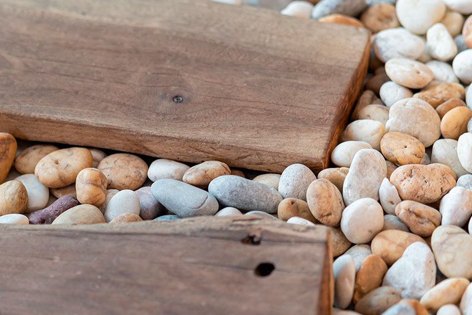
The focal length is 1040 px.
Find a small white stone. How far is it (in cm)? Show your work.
Position in the image: (420, 10)
Edge pixels: (396, 14), (445, 6)
Span in the image = √((445 - 396)² + (14 - 6)²) = 50 px
Physical span ≈ 4.5 cm
Depth = focal length × physical span / span in the image = 1040 × 4.5 / 50 = 93.6 cm
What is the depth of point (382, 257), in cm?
75.5
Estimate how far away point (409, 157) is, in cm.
81.5
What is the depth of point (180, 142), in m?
0.834
